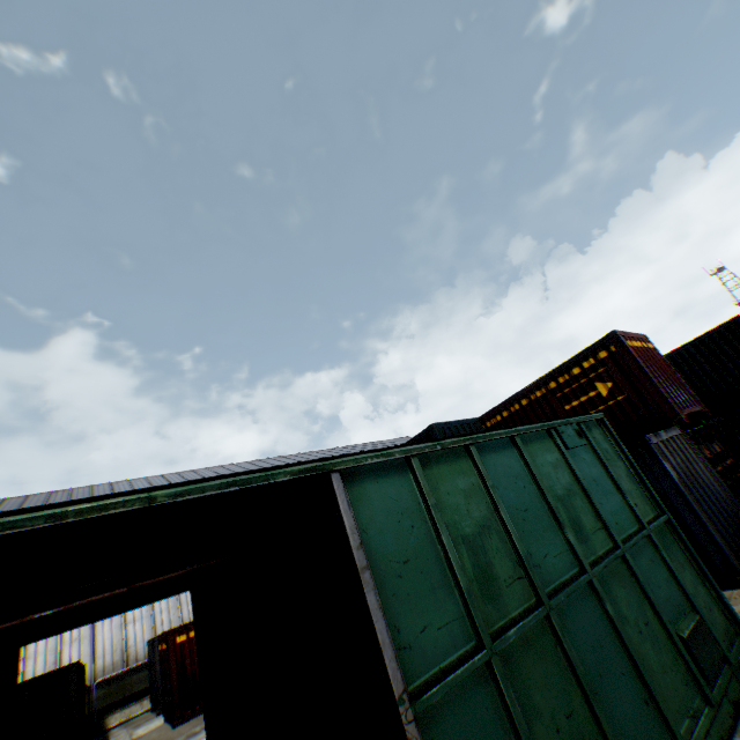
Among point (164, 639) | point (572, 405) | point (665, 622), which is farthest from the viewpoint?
point (164, 639)

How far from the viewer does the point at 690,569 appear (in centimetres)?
498

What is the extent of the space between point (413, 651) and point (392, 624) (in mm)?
220

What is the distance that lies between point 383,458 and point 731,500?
10.2 meters

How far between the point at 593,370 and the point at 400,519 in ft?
34.6

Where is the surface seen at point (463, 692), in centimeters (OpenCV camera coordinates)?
(65, 225, 259)

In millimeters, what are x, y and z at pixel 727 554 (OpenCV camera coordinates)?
(6804, 3507, 7035)

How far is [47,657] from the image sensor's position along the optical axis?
19.5m

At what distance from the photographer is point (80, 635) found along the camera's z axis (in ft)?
67.5

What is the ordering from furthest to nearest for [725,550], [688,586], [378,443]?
[378,443], [725,550], [688,586]

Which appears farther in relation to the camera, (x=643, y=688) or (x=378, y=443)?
(x=378, y=443)

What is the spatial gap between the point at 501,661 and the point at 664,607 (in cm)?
278

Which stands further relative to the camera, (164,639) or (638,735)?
(164,639)

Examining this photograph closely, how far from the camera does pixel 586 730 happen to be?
9.54ft

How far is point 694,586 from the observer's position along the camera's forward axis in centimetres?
479

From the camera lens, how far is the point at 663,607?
423cm

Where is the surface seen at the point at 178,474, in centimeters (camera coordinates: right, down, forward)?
(-1970, 1077, 3809)

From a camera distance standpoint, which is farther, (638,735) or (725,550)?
(725,550)

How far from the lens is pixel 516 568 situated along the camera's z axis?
3443 mm

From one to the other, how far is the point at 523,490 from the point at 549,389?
9332 millimetres

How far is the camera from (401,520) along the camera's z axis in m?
3.09

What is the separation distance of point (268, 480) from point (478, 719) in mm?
2178

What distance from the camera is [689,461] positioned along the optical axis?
8.65m
